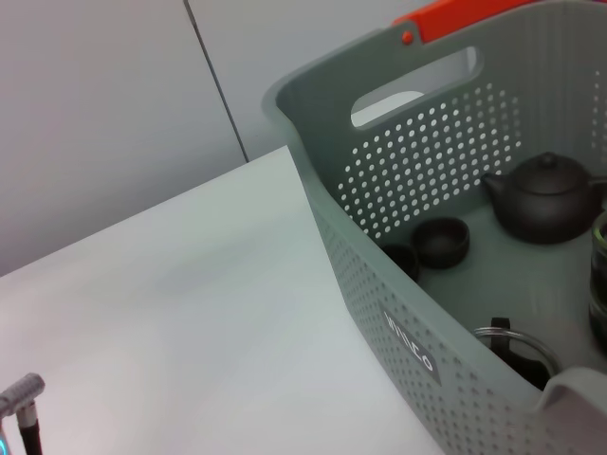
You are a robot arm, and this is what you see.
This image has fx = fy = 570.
Check which of pixel [233, 325] and pixel [82, 294] is farther from the camera. Answer in a sentence.
=> Seen from the camera, of pixel [233, 325] and pixel [82, 294] the further one is pixel [82, 294].
Give me the range from the camera to pixel [127, 18]. A rough figure will do. Tell me briefly.
=> Pixel [127, 18] sits 0.63 meters from the camera.
How far is pixel [263, 364] from me, looking through this camera? A rough figure will do. Tell me briefly.
=> Pixel [263, 364] lies at roughly 0.45 meters from the camera.
Could you estimate how far pixel [456, 222] is from the camera? A rough figure will do. Tell me briefly.
=> The picture puts pixel [456, 222] at a depth of 0.48 meters.
